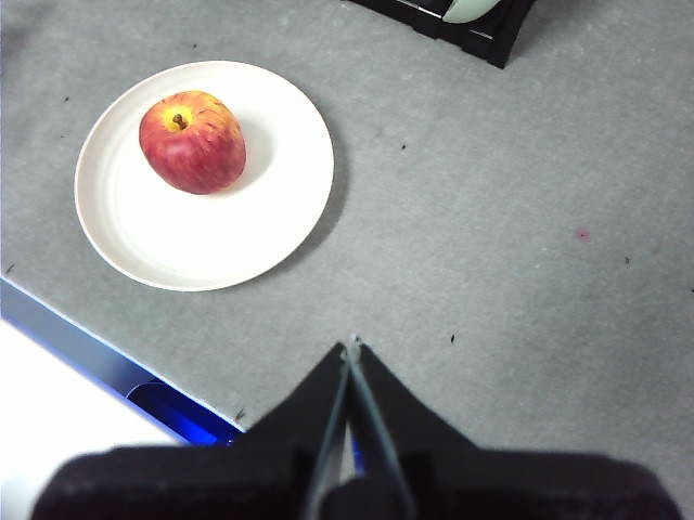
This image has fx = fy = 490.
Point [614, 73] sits forty-three centimetres from the camera.
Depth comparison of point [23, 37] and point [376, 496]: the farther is point [23, 37].
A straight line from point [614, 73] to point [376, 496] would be forty-seven centimetres long.
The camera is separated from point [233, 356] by thirty-six centimetres.
